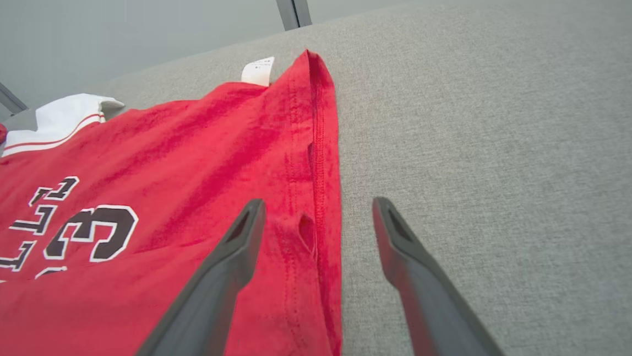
Which is the closer of the two, pixel (x=352, y=344) or pixel (x=225, y=61)?
Pixel (x=352, y=344)
In this image, which is closer: pixel (x=322, y=339) or the garment at (x=176, y=169)?
Pixel (x=322, y=339)
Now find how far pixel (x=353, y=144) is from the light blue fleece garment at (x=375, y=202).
Not in the image
Can you tell how far pixel (x=554, y=224) is from the camera?
14.1 cm
